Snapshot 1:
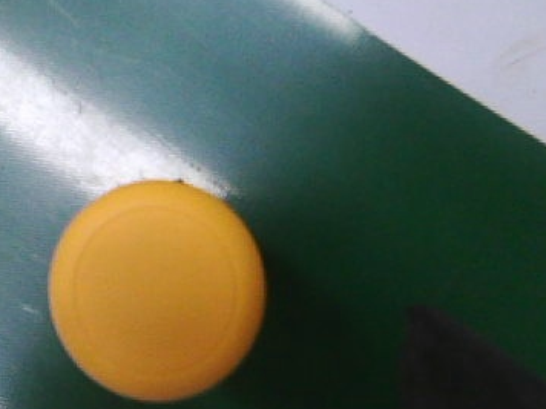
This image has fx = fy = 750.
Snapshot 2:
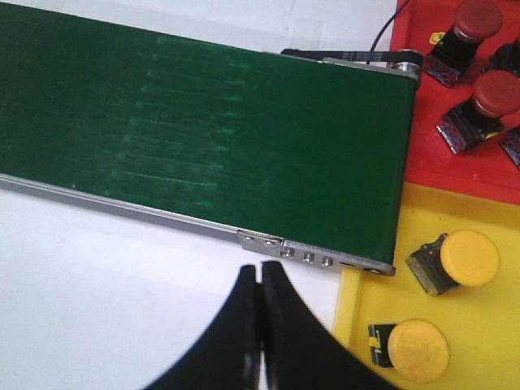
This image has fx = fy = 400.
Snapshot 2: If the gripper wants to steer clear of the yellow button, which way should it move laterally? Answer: Left.
